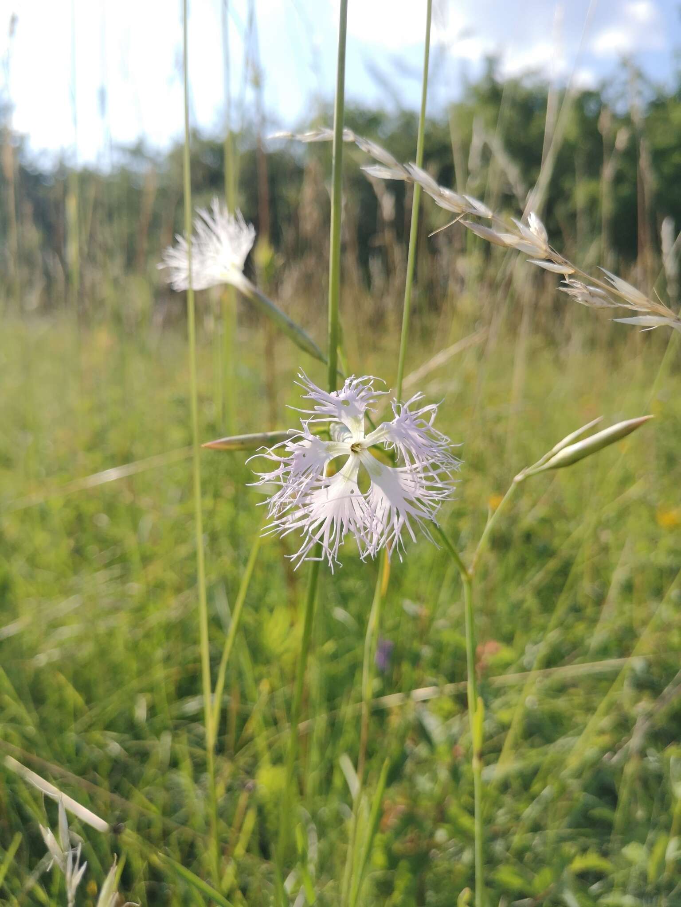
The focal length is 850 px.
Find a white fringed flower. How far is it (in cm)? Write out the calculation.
Position in the image: (354, 469)
Edge pixels: (269, 509), (447, 438)
Size in pixels = √((447 − 269)² + (509 − 438)²) = 192 px
Physical size ≈ 3.8 cm
Depth = focal length × physical size / size in pixels = 850 × 3.8 / 192 = 16.8 cm
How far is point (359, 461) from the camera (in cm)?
17.0
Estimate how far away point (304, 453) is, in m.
0.165
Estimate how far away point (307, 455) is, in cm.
16.6
